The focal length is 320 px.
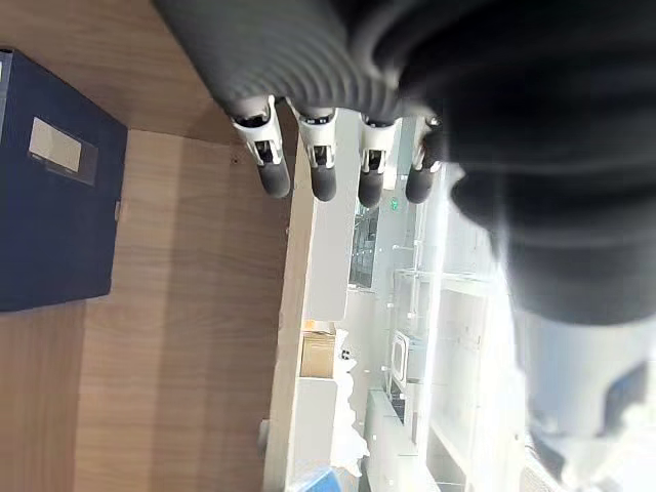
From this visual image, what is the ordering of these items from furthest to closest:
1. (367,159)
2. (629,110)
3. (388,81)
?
(367,159), (388,81), (629,110)

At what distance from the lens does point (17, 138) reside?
28.0cm

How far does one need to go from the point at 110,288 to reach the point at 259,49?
1.520 feet

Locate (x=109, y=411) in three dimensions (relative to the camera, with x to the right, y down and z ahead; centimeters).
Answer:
(-30.7, 20.0, 43.9)

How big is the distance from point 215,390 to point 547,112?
0.50 metres

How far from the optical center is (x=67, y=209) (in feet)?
1.14

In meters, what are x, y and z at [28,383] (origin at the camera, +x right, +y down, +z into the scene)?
(-0.334, 0.130, 0.348)

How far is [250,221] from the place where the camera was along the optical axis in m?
0.46

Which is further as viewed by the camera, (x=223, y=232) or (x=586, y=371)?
(x=223, y=232)

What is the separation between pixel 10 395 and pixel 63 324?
85mm

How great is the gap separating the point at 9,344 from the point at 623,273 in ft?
1.50

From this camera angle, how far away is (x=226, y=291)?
0.46 meters

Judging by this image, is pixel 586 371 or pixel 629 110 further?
pixel 586 371

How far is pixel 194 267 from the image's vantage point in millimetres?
452

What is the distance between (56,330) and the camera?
0.38 meters

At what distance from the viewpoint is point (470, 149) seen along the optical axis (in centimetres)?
6.1

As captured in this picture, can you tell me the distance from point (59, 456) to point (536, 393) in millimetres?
551

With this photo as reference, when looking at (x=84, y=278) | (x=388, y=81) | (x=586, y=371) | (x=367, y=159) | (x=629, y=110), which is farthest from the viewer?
(x=84, y=278)

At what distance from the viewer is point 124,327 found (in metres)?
0.44

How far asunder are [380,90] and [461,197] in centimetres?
3.1

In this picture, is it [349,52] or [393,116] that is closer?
[349,52]

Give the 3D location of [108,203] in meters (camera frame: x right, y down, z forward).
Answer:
(-0.289, -0.078, 0.411)

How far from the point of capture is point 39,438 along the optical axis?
0.37m
